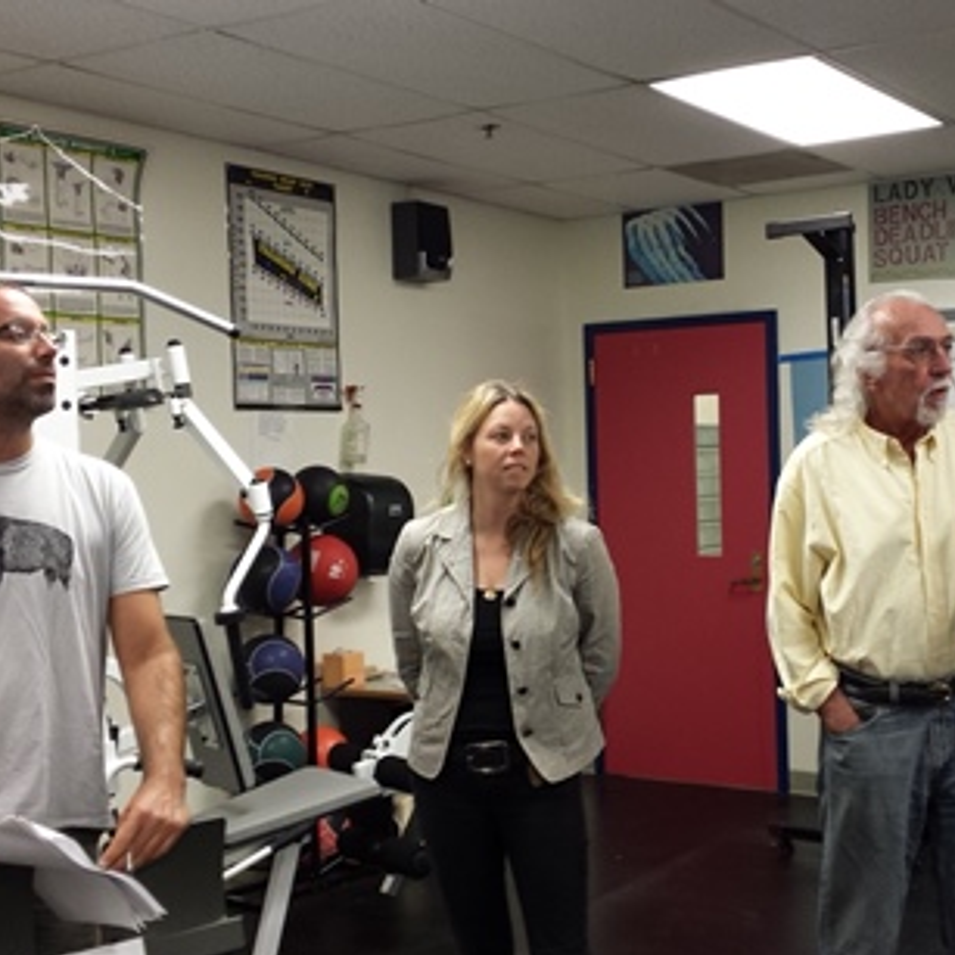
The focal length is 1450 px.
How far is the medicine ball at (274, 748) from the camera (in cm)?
467.2
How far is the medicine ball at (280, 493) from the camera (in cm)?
476.2
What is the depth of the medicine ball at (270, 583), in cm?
476.2
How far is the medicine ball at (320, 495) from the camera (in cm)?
496.1
